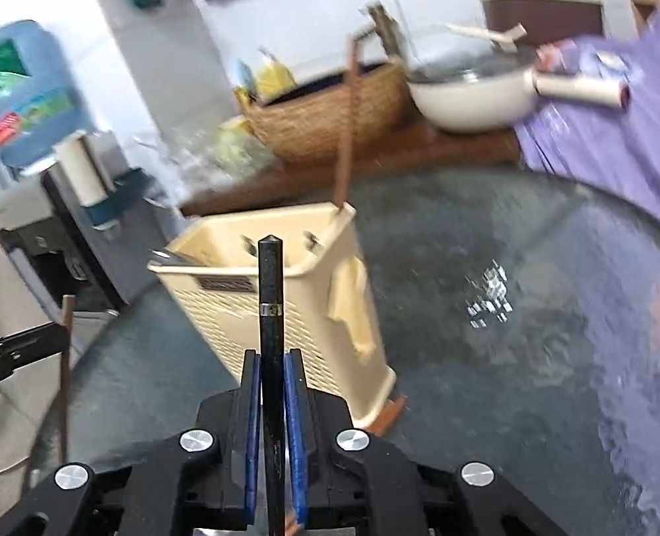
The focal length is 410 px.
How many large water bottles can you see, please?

There is one large water bottle in view.

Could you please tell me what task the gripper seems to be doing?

The gripper is holding a black stick, apparently a chopstick, and seems to be putting it into or taking it out of the cream holder.

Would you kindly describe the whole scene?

A black gripper with blue pads holds a dark stick upright in front of a cream plastic container on a dark, glossy round table. Behind it are a woven basket, a white pan with a lid and long handle, and some purple fabric. A large blue water bottle stands on a dispenser at the left, near a tiled wall.

Q: distance between the spot at (461, 329) and the spot at (284, 111)? Report lengths in meters.

about 0.599 metres

does the spot at (501, 185) exceed 0.2 metres in distance from the camera
Return a boolean.

true

